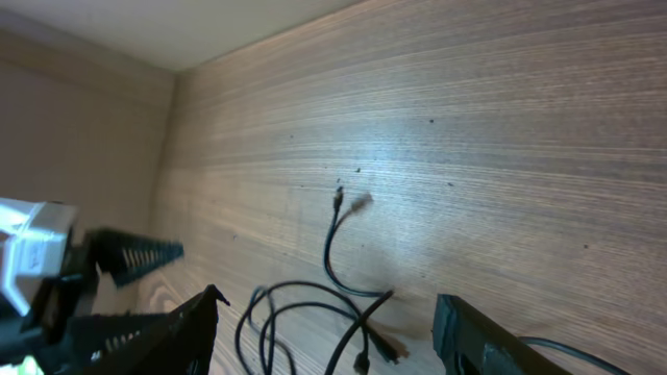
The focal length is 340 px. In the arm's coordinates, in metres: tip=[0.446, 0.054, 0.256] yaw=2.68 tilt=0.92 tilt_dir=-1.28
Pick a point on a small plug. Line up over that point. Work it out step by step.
Small plug: pixel (362, 360)
Where the gripper would land: (538, 274)
Offset right in the image ≈ -0.195 m
Offset up in the image ≈ -0.109 m
Image right, in the arm's axes = (cos(yaw), sin(yaw)) = (cos(2.68), sin(2.68)) = (-0.895, 0.445)
Image up, in the arm's axes = (-sin(yaw), cos(yaw)) = (-0.445, -0.895)
Move = offset right · image right + offset up · image up = -0.195 · (-0.895, 0.445) + (-0.109) · (-0.445, -0.895) = (0.223, 0.011) m
New position = tip + move = (0.446, 0.054) + (0.223, 0.011) = (0.669, 0.065) m
Length of the move = √(0.223² + 0.011²) = 0.223 m
Already lined up (within 0.02 m)? 0.223 ≥ 0.02, so no
